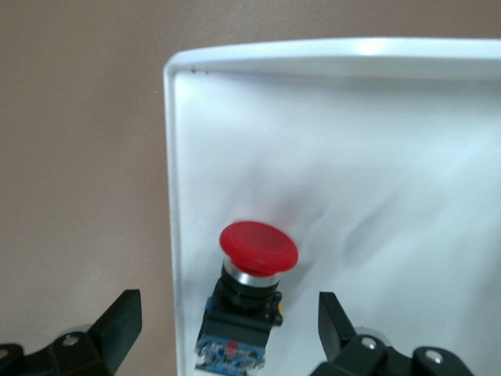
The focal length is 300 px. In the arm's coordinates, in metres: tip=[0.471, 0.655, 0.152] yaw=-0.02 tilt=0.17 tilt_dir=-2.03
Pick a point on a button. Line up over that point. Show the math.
Button: at (249, 298)
Spot straight below the gripper: (232, 299)
Offset right in the image ≈ 0.010 m
Offset up in the image ≈ 0.008 m
Image right, in the arm's axes = (cos(yaw), sin(yaw)) = (cos(-0.02), sin(-0.02)) = (1.000, -0.020)
Image up, in the arm's axes = (-sin(yaw), cos(yaw)) = (0.020, 1.000)
Move = offset right · image right + offset up · image up = 0.010 · (1.000, -0.020) + 0.008 · (0.020, 1.000) = (0.010, 0.008) m
Target = tip + move = (0.471, 0.655) + (0.010, 0.008) = (0.481, 0.663) m
Length of the move = √(0.010² + 0.008²) = 0.013 m
Lined up before the move (within 0.02 m)? 0.013 < 0.02, so yes
